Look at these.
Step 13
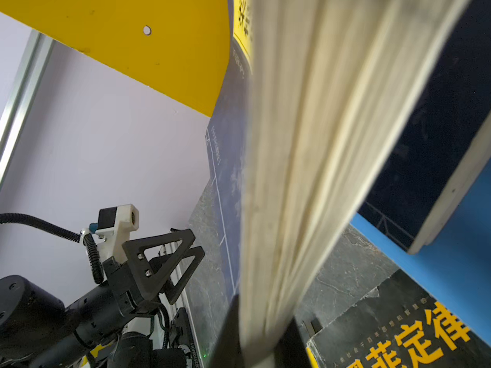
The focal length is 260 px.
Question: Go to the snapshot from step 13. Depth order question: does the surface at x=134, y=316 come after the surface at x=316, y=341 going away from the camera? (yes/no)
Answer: Yes.

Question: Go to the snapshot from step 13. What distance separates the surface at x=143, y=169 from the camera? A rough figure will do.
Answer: 63 cm.

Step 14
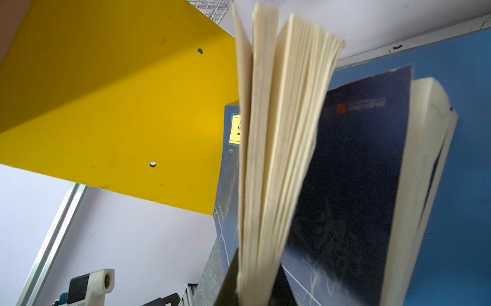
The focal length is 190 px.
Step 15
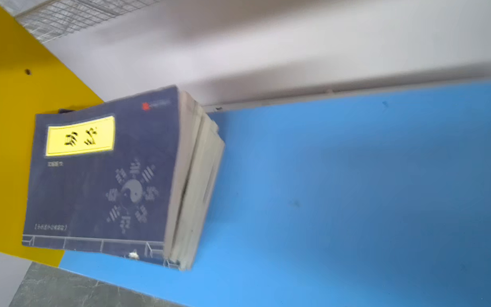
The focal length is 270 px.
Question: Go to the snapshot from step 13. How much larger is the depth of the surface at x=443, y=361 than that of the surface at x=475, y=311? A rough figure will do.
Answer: 9 cm.

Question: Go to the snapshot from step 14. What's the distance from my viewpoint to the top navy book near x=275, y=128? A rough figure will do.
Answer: 7 cm.

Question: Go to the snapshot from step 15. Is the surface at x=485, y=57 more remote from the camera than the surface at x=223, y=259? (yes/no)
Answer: Yes.

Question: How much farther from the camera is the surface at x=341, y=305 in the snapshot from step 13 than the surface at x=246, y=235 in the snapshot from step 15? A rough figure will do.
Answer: 7 cm.

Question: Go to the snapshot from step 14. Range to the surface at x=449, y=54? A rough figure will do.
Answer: 12 cm.

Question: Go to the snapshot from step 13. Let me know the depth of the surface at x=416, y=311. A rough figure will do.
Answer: 22 cm.

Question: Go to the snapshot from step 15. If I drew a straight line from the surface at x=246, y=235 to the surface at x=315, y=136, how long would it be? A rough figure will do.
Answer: 11 cm.

